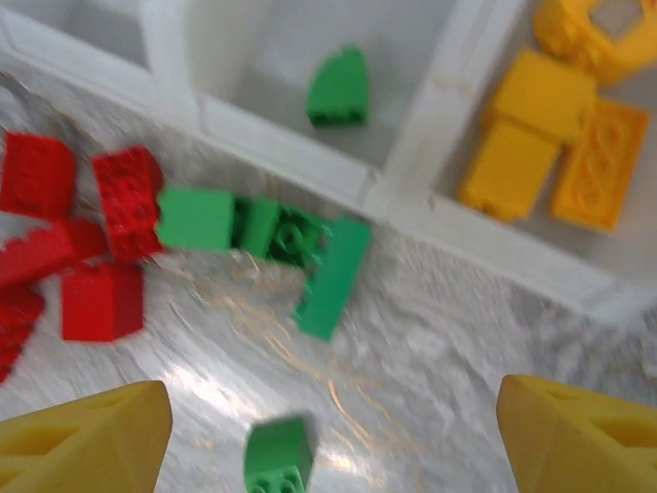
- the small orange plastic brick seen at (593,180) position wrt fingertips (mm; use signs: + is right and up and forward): [135, 16, 130]
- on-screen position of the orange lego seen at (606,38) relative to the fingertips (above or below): above
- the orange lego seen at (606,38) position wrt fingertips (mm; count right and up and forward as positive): [129, 81, 139]
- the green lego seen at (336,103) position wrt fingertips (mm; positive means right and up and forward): [3, 52, 143]
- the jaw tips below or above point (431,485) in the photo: above
